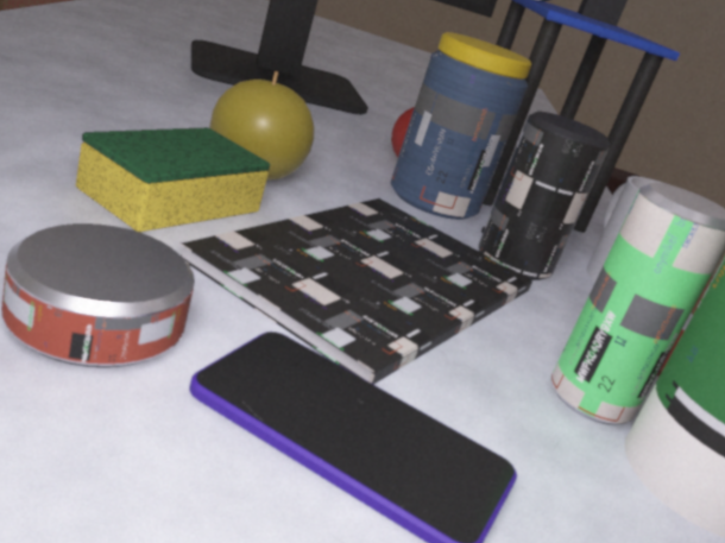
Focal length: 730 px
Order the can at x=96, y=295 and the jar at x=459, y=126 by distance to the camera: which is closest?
The can sits closer.
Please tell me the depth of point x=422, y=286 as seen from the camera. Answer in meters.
It's about 0.489 meters away.
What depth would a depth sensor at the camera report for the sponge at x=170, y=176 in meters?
It's 0.459 meters away.
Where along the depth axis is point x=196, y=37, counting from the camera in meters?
It's 1.027 meters away.
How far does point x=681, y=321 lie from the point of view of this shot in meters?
About 0.389 meters.
